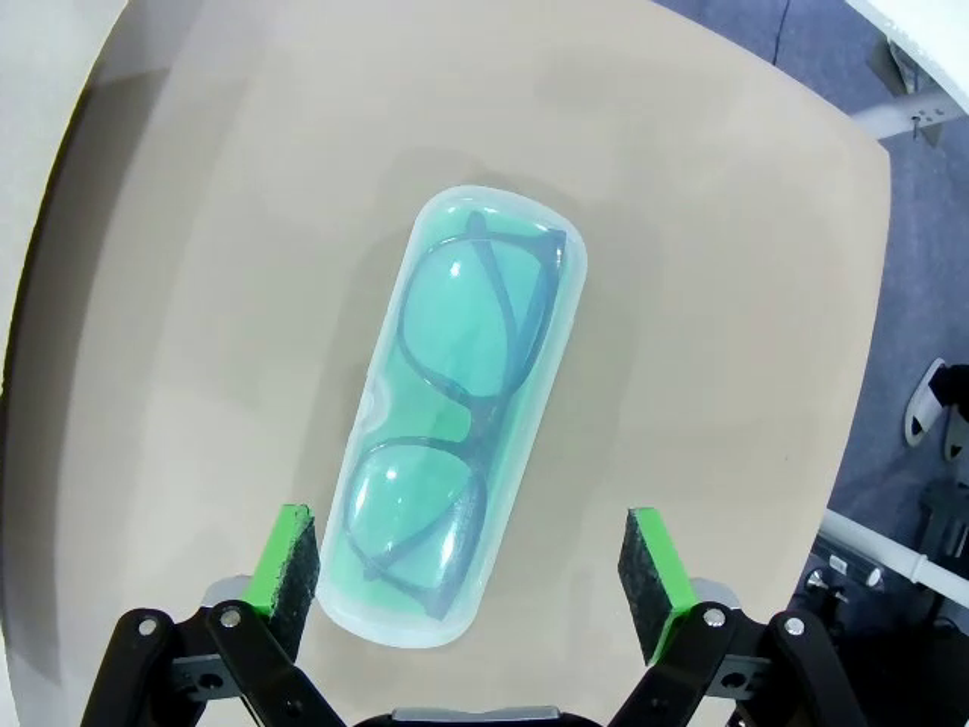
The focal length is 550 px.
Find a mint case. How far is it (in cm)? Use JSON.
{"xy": [461, 417], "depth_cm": 18.3}
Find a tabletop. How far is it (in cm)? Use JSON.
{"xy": [182, 380], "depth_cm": 18.4}
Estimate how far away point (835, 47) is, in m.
1.109
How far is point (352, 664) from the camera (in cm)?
20.7
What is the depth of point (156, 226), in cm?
17.5
